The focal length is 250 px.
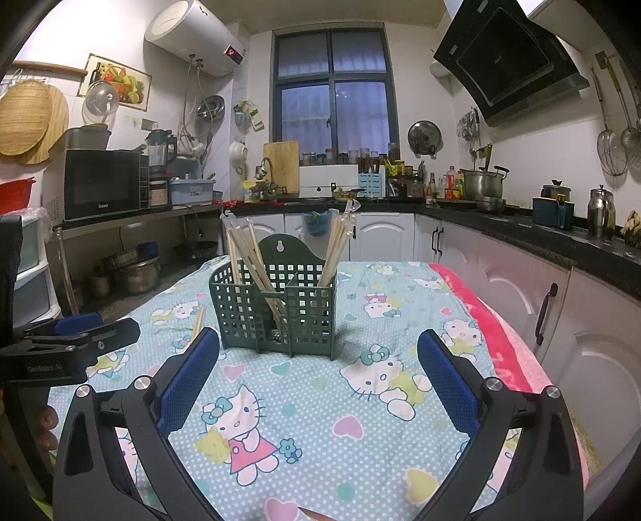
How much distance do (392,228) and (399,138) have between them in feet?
3.010

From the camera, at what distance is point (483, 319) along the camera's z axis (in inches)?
14.24

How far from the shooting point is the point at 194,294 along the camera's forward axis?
551mm

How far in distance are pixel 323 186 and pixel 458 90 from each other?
4.927 feet

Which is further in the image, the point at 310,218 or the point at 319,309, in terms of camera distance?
the point at 310,218

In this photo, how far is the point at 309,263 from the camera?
1.211 ft

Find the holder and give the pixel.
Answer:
(277, 307)

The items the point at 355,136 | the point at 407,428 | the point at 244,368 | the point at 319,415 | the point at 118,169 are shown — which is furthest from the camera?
the point at 355,136

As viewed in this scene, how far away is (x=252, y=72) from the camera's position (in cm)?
175.5

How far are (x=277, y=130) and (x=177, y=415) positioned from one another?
2.347 meters

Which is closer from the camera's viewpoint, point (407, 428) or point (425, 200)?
point (407, 428)

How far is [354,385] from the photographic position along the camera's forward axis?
265mm

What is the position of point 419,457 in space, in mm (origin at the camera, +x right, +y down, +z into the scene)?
(90, 173, 154)

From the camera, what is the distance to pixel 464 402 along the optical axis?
6.1cm

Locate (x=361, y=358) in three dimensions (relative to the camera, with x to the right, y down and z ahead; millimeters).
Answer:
(59, 129, 315)

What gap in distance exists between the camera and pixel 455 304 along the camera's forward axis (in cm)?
43.6

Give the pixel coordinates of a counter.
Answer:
(538, 238)

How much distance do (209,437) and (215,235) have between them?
1.587 metres

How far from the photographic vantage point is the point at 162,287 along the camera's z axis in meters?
1.005
